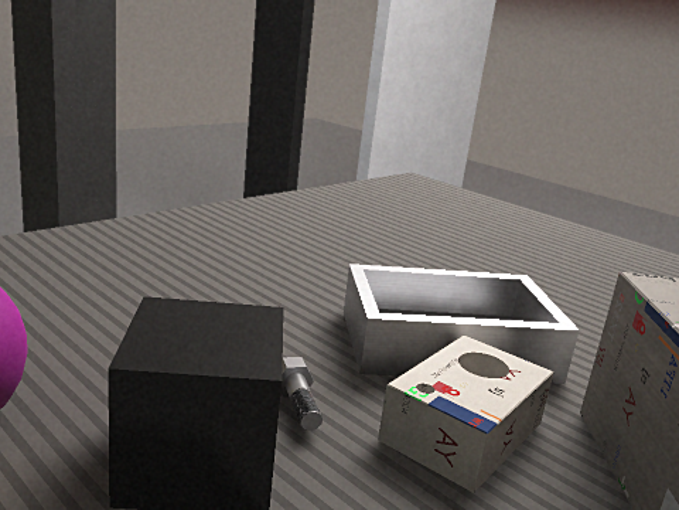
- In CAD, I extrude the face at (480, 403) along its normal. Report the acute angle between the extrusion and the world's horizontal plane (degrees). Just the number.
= 90
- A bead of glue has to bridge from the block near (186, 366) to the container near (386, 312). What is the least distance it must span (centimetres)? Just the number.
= 6.3
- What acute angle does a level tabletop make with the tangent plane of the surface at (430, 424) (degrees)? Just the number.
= 90
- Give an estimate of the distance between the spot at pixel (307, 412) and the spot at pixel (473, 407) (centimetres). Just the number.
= 6.6
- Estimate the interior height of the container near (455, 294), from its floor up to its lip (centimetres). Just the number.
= 2.4
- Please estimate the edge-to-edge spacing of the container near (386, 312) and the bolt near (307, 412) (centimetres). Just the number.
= 2.9
